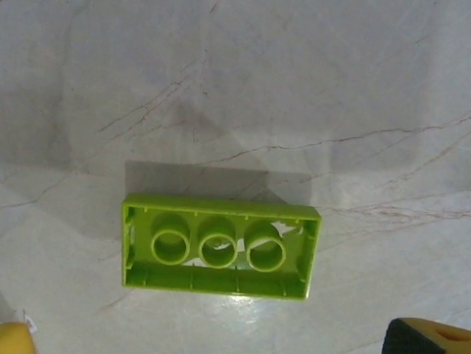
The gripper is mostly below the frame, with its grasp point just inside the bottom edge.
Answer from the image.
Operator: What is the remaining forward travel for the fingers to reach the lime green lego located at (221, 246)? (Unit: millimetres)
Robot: 44 mm.
